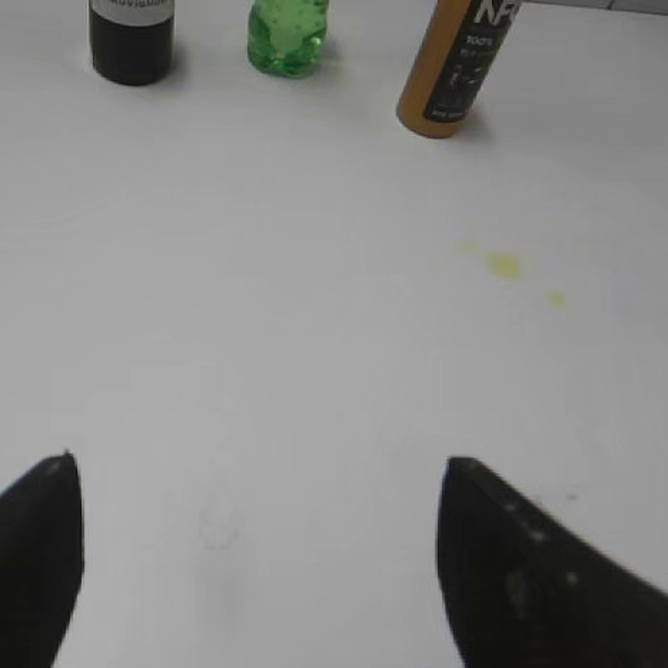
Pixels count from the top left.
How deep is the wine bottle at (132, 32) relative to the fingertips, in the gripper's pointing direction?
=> 16.0 in
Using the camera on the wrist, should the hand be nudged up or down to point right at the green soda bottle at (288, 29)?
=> up
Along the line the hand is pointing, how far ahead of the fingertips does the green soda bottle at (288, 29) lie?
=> 17.1 in
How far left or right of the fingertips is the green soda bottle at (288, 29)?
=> right: 0.9 in
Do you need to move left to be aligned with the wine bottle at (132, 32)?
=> yes
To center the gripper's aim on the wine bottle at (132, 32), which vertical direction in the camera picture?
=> up
